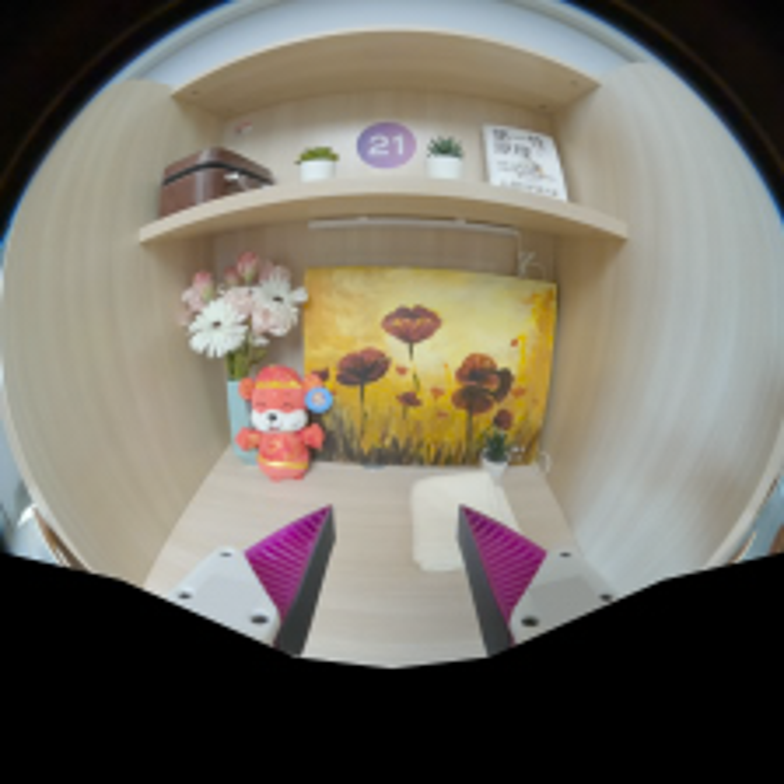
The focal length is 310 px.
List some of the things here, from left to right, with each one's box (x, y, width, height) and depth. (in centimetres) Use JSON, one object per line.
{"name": "brown leather box", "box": [158, 147, 115, 70], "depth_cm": 27.9}
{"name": "pink and white flower", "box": [182, 273, 35, 42], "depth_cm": 44.4}
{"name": "pink and white flower", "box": [224, 287, 32, 31], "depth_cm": 46.1}
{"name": "light blue vase", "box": [228, 382, 28, 84], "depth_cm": 54.7}
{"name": "red plush toy", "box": [234, 364, 98, 116], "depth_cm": 53.7}
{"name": "pink and white flower", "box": [234, 252, 25, 35], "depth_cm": 45.8}
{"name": "pink and white flower", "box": [252, 298, 35, 38], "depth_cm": 48.6}
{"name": "small potted plant", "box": [294, 147, 46, 35], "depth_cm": 33.1}
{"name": "yellow flower painting", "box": [304, 266, 252, 200], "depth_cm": 56.7}
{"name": "white cloth", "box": [410, 472, 112, 98], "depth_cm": 48.8}
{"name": "small potted plant", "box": [427, 136, 35, 42], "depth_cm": 32.2}
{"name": "small potted plant", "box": [480, 410, 34, 73], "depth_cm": 57.4}
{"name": "white book", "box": [483, 126, 84, 74], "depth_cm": 38.7}

